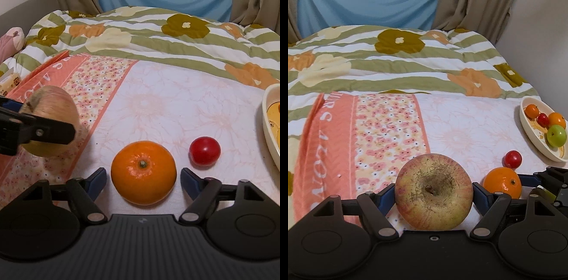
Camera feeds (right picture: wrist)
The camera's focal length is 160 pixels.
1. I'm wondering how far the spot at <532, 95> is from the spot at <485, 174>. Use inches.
approx. 30.1 inches
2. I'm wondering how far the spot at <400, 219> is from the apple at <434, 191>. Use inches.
approx. 3.3 inches
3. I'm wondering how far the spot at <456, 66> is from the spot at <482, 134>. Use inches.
approx. 23.4 inches
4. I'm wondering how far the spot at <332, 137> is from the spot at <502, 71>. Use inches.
approx. 40.5 inches
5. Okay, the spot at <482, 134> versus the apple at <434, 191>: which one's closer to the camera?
the apple at <434, 191>
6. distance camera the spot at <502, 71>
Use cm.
approx. 89.6 centimeters
